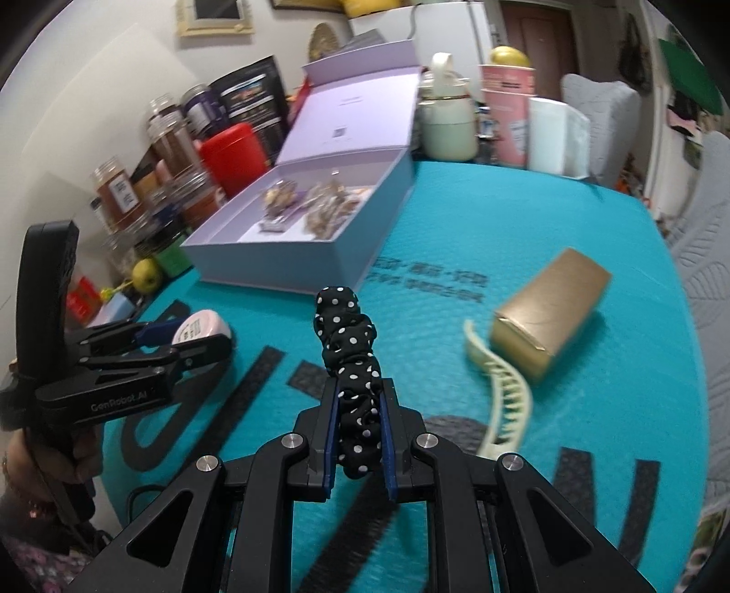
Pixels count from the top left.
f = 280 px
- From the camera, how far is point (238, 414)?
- roughly 18.2 cm
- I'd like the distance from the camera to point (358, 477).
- roughly 9.8 cm
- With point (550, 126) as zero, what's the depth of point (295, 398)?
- roughly -7.4 cm
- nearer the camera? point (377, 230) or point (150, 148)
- point (377, 230)
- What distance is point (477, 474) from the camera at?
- roughly 6.6 cm
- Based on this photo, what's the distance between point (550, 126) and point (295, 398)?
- roughly 44.7 cm
